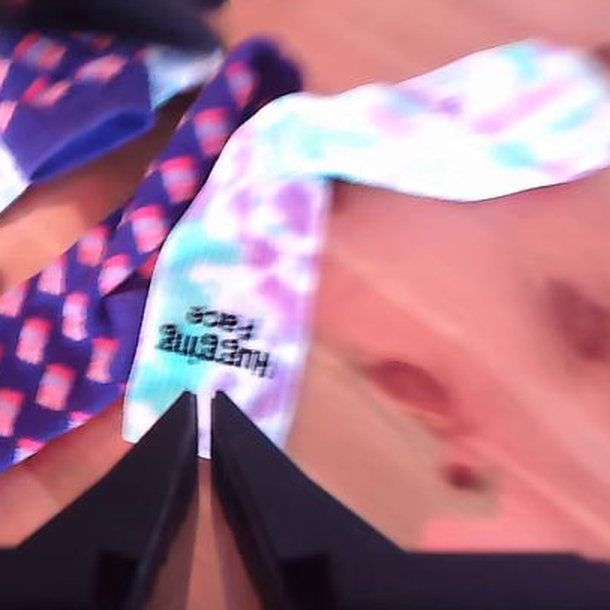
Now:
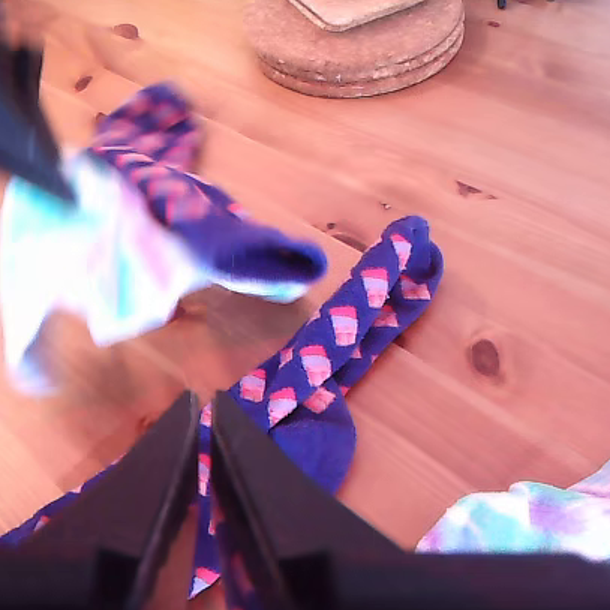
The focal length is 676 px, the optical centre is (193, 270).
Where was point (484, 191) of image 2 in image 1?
out of view
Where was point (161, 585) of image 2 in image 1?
on the gripper
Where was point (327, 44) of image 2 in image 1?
out of view
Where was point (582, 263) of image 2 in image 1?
[461, 60]
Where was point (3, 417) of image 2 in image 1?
out of view
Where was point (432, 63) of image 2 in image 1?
out of view
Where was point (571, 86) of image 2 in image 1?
out of view
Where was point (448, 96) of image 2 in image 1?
out of view
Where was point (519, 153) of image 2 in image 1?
out of view
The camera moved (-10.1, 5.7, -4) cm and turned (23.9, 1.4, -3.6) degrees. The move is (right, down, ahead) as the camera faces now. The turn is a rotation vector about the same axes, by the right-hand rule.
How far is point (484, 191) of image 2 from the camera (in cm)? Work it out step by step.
Same point in image 1: out of view, so can't triangulate
Depth by eye ≈ 45.9 cm
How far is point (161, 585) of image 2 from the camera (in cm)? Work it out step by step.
Same point in image 1: it moves with the camera, so can't triangulate
Depth by eye ≈ 8.7 cm
